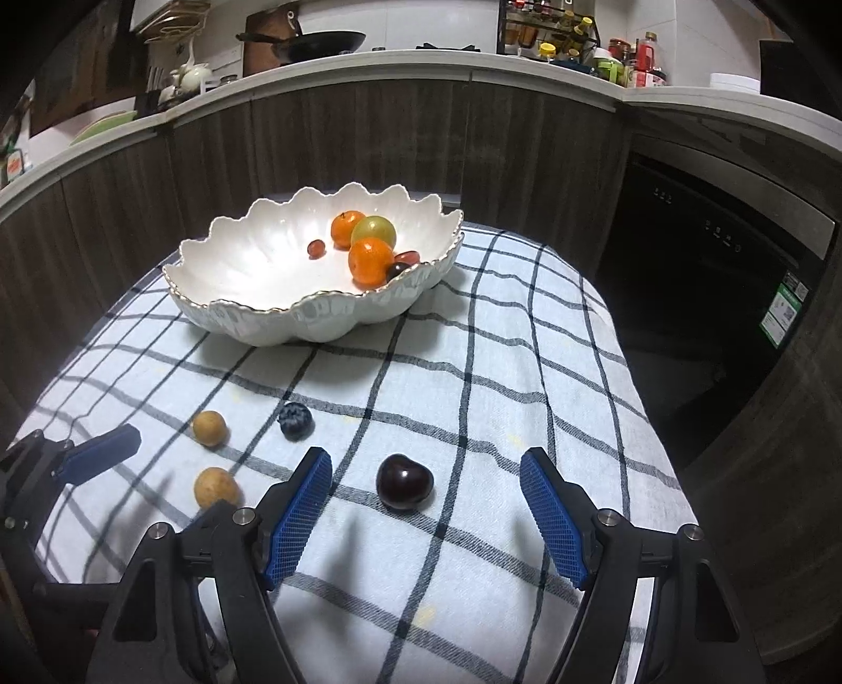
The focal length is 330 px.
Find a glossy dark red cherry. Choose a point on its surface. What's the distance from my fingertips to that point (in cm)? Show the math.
Where the fingertips would meet: at (428, 452), depth: about 12.9 cm
Glossy dark red cherry: at (404, 488), depth: about 14.2 cm
Forward = object depth - fingertip depth = 14.2 - 12.9 = 1.3 cm
Right of the fingertips: about -1.1 cm
Down from the fingertips: about 2.1 cm
Total distance = sqrt(forward^2 + right^2 + down^2) = sqrt(1.3^2 + (-1.1)^2 + 2.1^2) = 2.7 cm
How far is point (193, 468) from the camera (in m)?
0.156
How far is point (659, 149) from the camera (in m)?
0.414
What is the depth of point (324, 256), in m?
0.341
